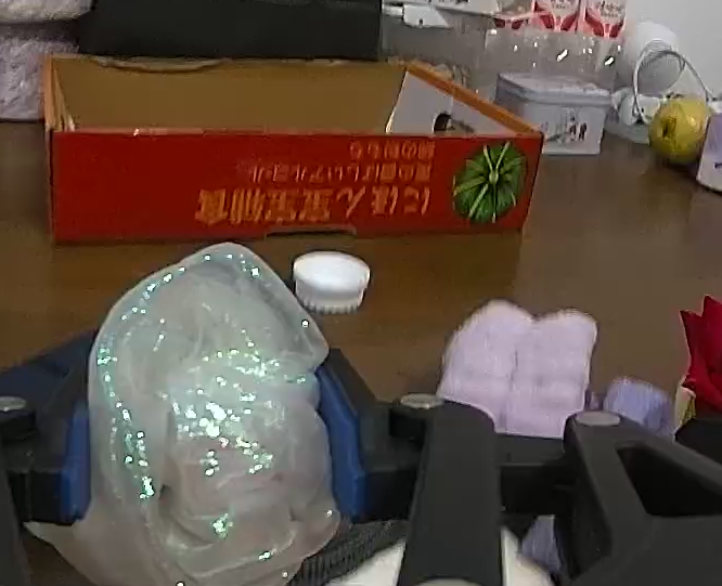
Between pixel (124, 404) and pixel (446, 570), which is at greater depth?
Pixel (124, 404).
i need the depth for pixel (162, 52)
67.0 centimetres.
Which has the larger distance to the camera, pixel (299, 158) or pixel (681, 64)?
Pixel (681, 64).
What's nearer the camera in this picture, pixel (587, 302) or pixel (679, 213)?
Pixel (587, 302).
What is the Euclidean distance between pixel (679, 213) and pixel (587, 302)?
22.3 centimetres.
